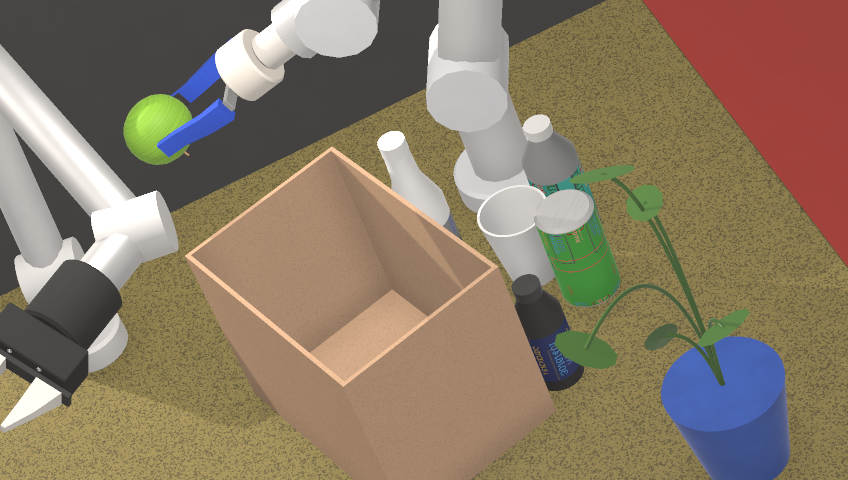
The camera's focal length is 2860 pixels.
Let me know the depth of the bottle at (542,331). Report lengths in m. 3.0 metres.
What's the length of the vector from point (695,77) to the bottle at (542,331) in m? 0.5 metres.
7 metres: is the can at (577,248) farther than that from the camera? No.
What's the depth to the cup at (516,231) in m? 3.1 metres.
